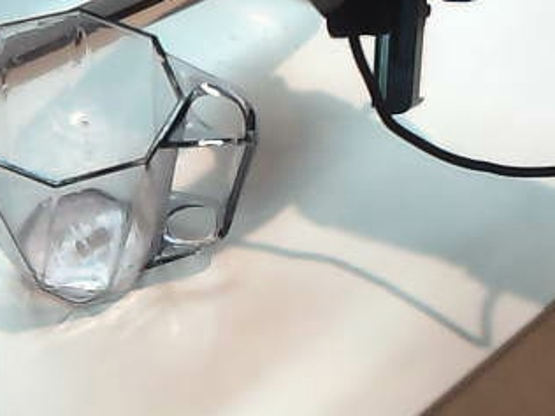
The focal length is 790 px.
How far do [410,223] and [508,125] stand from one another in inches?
3.51

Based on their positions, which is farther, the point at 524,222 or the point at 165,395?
the point at 524,222

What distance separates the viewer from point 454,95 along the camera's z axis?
1.436 feet

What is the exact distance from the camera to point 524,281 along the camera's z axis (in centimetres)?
37.6

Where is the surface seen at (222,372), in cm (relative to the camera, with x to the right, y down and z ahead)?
(-2.3, 6.9, 32.9)

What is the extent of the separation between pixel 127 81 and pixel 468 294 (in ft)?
0.59

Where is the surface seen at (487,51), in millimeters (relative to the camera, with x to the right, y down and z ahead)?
(118, -88, 460)

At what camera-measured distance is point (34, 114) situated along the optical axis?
0.30 meters

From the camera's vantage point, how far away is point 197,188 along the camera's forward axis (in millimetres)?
373

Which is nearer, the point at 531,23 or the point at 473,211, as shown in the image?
the point at 473,211

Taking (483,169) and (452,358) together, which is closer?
(452,358)

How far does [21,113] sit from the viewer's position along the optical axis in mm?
301

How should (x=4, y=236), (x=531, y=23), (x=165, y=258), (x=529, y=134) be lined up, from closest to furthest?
(x=4, y=236) → (x=165, y=258) → (x=529, y=134) → (x=531, y=23)

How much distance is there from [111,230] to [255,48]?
18.4cm

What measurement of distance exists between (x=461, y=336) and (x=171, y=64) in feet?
0.57

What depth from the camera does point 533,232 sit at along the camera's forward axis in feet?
1.29

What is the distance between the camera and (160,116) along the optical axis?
29.1 centimetres

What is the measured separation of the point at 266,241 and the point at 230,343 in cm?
5.4

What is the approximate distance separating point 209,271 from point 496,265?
0.13 m

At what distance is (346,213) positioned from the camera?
1.258ft

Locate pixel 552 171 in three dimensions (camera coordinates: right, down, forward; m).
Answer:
(0.136, -0.018, 0.409)

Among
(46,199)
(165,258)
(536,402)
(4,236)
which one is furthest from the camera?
(536,402)

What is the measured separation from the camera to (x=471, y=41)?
463mm
